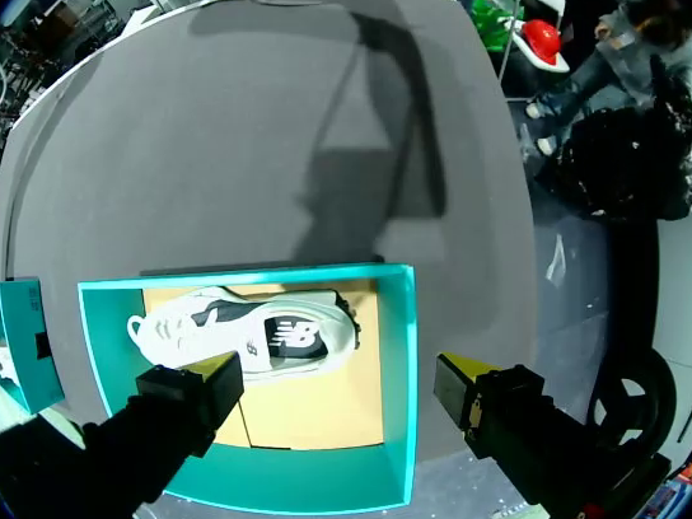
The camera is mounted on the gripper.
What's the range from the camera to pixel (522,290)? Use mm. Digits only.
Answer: 377
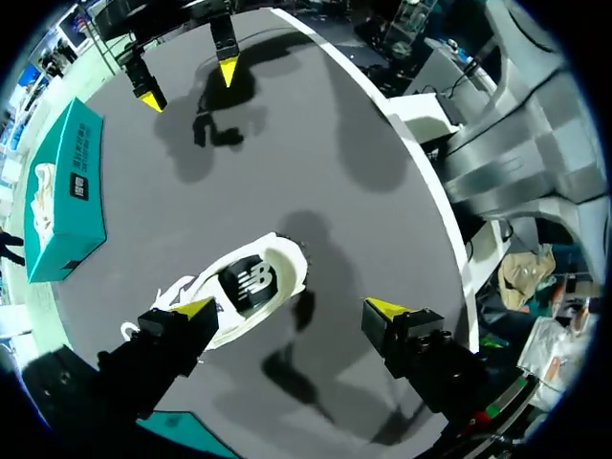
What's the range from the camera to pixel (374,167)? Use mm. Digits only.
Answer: 317
